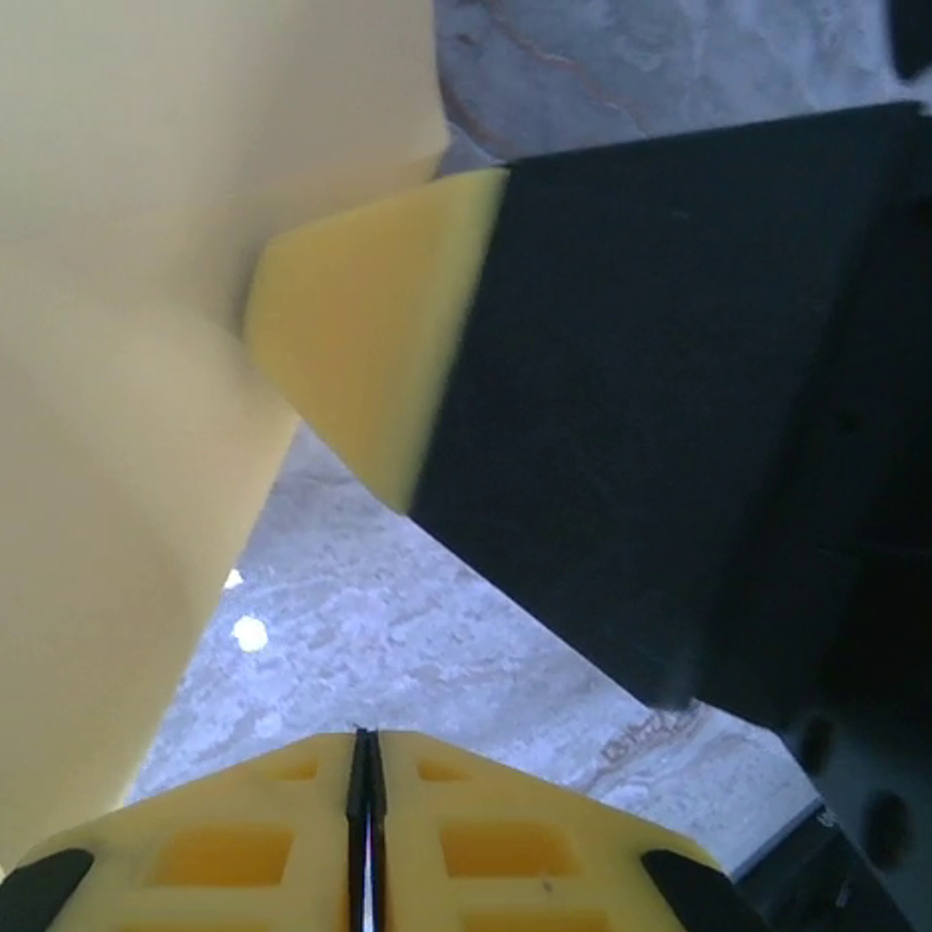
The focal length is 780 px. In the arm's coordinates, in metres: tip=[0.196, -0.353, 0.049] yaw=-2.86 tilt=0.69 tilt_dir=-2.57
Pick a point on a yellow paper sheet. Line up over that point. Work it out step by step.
Yellow paper sheet: pixel (20, 439)
Where the gripper would land: (226, 663)
Error right in the picture ~ -0.027 m
Error up in the picture ~ 0.038 m
Picture right, in the arm's axes = (cos(yaw), sin(yaw)) = (cos(-2.86), sin(-2.86)) = (-0.961, -0.278)
Picture up, in the arm's axes = (-sin(yaw), cos(yaw)) = (0.278, -0.961)
Move = error right * picture right + error up * picture up = -0.027 * (-0.961, -0.278) + 0.038 * (0.278, -0.961) = (0.037, -0.029) m
Target = tip + move = (0.196, -0.353) + (0.037, -0.029) = (0.233, -0.382) m
Distance to move = sqrt(0.037**2 + (-0.029)**2) = 0.047 m
Already lined up (within 0.02 m)? 0.047 >= 0.02, so no
